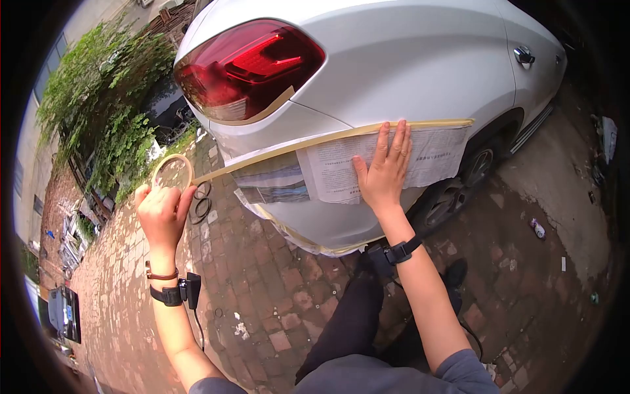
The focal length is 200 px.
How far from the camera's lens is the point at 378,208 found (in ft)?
1.25

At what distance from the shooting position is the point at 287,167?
38.3cm

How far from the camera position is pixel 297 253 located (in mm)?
1240

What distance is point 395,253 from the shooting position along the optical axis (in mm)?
358

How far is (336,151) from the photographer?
359 millimetres

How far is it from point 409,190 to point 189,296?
0.53 metres

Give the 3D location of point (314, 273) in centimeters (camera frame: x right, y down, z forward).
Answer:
(-5.4, 44.8, 113.8)

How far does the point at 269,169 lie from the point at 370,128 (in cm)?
20.5

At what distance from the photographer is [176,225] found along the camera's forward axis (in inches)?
10.21

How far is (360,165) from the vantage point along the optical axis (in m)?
0.37

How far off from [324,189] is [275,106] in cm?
19.1

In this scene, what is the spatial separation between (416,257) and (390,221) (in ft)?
0.28

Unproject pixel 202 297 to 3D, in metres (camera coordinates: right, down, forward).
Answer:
(-0.934, 0.779, 1.225)

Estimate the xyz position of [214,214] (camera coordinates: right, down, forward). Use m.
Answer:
(-0.975, 0.158, 1.624)

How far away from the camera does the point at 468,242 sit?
1.04 metres

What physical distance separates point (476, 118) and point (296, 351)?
132.9cm

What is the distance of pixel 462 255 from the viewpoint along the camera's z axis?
3.229ft
